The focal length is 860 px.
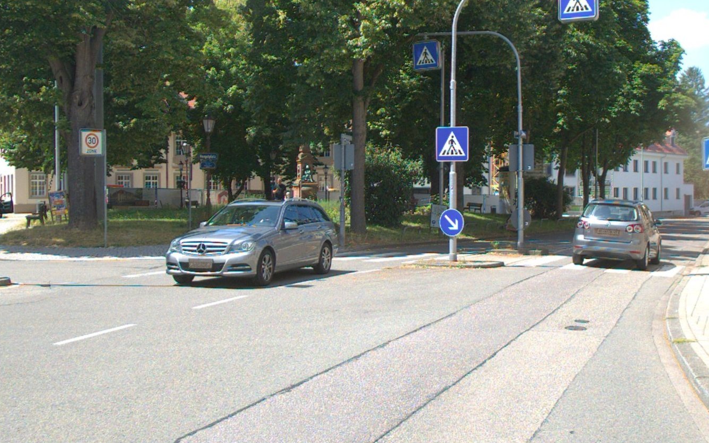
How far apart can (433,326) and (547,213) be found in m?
49.6

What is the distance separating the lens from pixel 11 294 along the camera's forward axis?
12746 millimetres

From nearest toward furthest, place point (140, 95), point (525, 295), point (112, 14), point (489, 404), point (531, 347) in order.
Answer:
point (489, 404) < point (531, 347) < point (525, 295) < point (112, 14) < point (140, 95)

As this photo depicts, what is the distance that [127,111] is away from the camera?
113ft

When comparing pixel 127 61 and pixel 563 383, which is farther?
pixel 127 61

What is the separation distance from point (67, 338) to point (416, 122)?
29610 mm

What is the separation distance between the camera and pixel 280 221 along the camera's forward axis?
58.3ft

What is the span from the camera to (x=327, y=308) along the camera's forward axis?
38.3 ft

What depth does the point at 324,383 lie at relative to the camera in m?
7.14

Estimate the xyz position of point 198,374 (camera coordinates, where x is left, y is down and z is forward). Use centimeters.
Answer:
(133, 124, 735)

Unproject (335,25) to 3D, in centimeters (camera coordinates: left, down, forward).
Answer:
(56, -556, 2535)

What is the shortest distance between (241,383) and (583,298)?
7.82 m

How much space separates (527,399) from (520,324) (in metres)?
4.03

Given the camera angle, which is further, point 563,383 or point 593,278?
point 593,278

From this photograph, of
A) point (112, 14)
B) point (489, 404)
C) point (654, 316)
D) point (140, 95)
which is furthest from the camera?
point (140, 95)

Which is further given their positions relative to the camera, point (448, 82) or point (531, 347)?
point (448, 82)

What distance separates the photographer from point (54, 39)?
77.4ft

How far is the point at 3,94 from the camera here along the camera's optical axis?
33125 millimetres

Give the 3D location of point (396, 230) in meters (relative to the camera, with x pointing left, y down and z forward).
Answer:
(-1.63, 0.31, 32.89)

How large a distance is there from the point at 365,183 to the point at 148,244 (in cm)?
1262

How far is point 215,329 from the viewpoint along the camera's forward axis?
9838 mm

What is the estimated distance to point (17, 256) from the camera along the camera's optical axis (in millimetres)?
21270

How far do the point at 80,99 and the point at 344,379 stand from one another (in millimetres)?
19488
